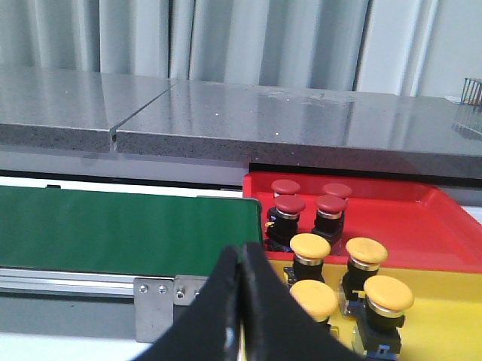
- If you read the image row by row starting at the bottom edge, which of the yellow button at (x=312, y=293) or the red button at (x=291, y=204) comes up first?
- The yellow button
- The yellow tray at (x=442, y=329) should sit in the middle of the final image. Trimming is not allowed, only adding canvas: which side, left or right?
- Right
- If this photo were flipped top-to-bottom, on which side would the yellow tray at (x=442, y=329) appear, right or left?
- Right
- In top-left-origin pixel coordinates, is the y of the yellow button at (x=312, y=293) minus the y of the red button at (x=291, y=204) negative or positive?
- Positive
